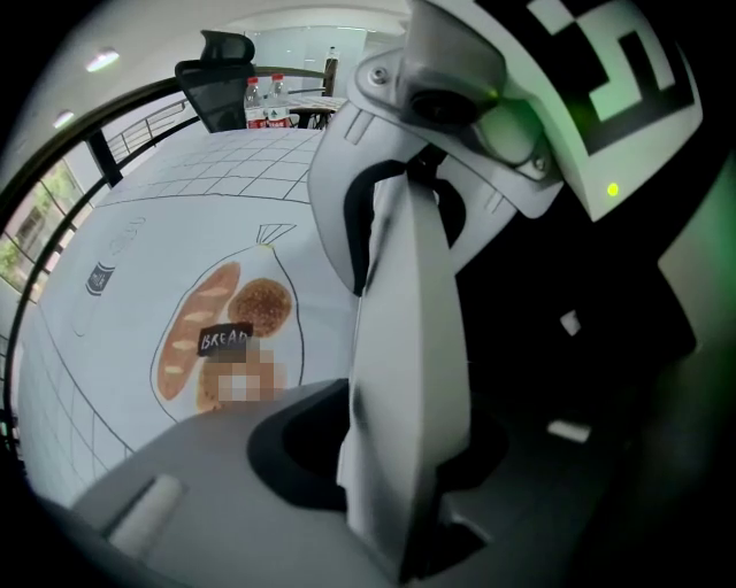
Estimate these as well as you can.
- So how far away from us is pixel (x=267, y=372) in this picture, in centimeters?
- About 10.2 cm.
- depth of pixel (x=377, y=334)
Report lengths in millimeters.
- About 98 mm.
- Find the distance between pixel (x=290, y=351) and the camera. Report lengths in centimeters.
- About 11.3 cm.
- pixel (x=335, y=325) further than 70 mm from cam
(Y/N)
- Y.
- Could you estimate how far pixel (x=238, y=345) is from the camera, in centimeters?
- About 10.5 cm.
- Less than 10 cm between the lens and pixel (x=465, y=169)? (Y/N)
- Y.
